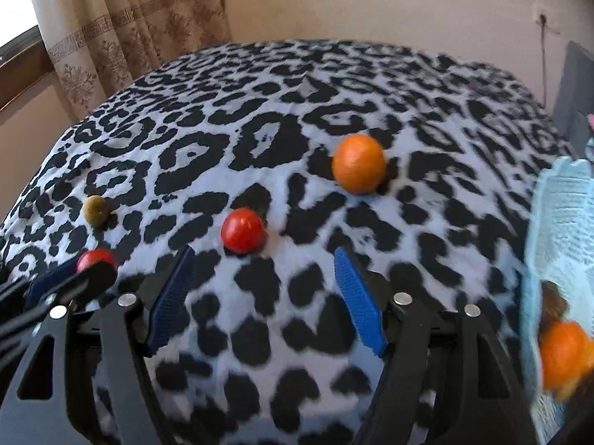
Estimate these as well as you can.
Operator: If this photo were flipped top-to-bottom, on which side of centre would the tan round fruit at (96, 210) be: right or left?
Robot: left
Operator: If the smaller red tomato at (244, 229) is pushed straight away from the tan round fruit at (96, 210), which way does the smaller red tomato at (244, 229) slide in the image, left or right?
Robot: right
